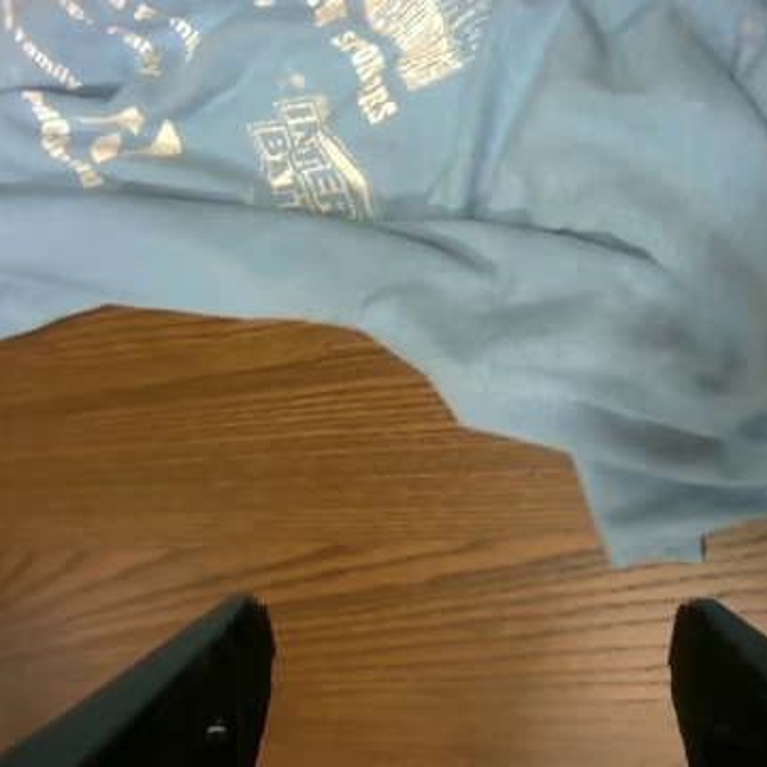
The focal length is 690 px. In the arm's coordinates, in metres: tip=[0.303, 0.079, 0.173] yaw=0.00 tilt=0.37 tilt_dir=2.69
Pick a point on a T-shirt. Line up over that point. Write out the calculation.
T-shirt: at (486, 180)
Going straight down, the gripper lands at: (620, 370)
Offset right in the picture ≈ -0.058 m
Offset up in the picture ≈ 0.062 m
Picture right, in the arm's axes = (cos(yaw), sin(yaw)) = (cos(0.00), sin(0.00)) = (1.000, 0.000)
Picture up, in the arm's axes = (-sin(yaw), cos(yaw)) = (0.000, 1.000)
Move = offset right × picture right + offset up × picture up = -0.058 × (1.000, 0.000) + 0.062 × (0.000, 1.000) = (-0.058, 0.062) m
New position = tip + move = (0.303, 0.079) + (-0.058, 0.062) = (0.245, 0.141) m
Distance to move = √((-0.058)² + 0.062²) = 0.085 m
Lined up before moving (within 0.02 m)? 0.085 ≥ 0.02, so no
